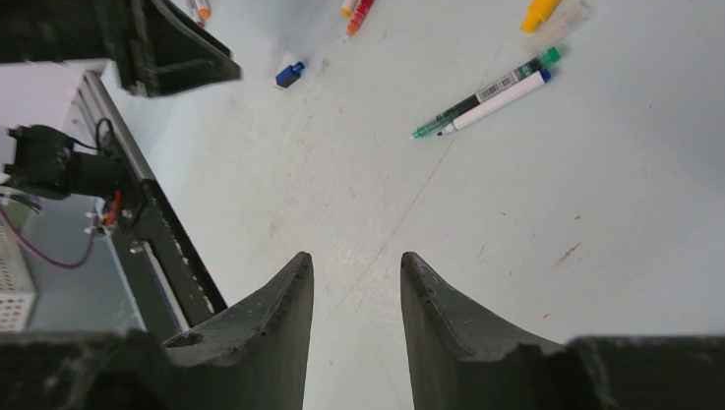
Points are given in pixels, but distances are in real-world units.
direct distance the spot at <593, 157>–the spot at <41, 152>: 62.6 centimetres
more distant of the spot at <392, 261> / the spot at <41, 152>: The spot at <41, 152>
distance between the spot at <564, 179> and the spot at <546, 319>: 9.0 centimetres
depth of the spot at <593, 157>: 26.5 centimetres
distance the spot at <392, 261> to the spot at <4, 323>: 85.4 centimetres
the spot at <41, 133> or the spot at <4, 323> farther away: The spot at <4, 323>
